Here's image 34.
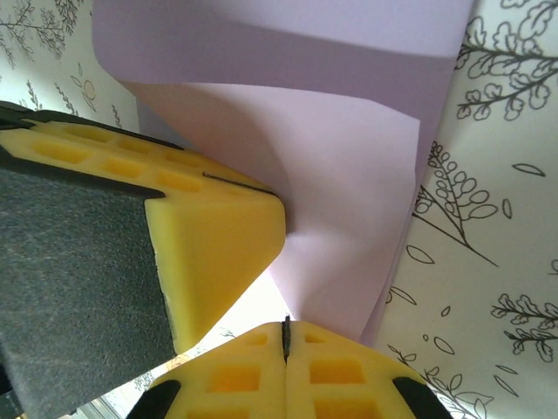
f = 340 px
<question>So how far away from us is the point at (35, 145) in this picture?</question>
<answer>7 centimeters.</answer>
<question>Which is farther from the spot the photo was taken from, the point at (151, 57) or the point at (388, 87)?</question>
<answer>The point at (151, 57).</answer>
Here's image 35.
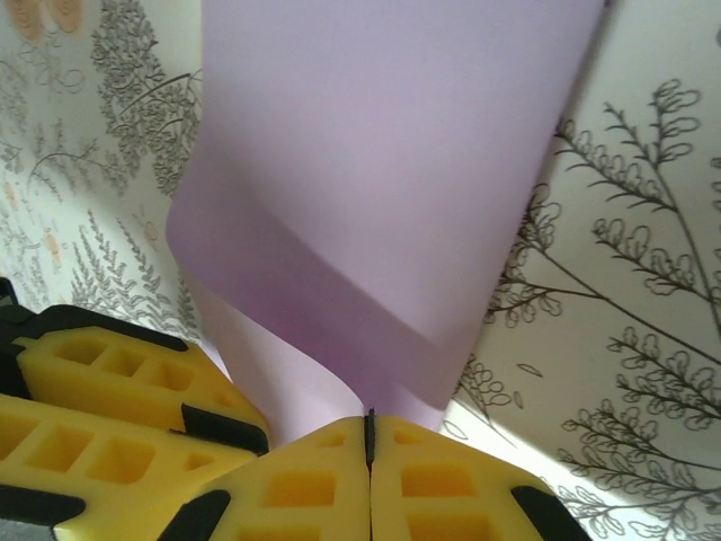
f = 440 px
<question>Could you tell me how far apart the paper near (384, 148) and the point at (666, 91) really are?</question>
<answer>5 centimeters.</answer>
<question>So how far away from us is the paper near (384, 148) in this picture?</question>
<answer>9 centimeters.</answer>
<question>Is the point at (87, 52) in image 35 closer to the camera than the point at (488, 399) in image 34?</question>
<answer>No.</answer>
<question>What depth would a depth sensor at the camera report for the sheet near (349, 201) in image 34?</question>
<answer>8 centimeters.</answer>
